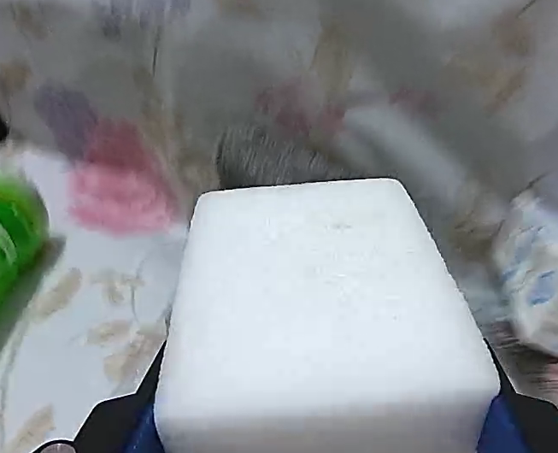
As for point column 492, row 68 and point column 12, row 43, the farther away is point column 12, row 43.
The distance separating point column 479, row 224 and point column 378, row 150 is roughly 74 mm.
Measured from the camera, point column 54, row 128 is 401 mm away.
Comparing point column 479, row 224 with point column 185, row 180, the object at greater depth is point column 185, row 180.
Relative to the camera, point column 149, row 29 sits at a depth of 285 mm.
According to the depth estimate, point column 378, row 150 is 285 mm from the camera.
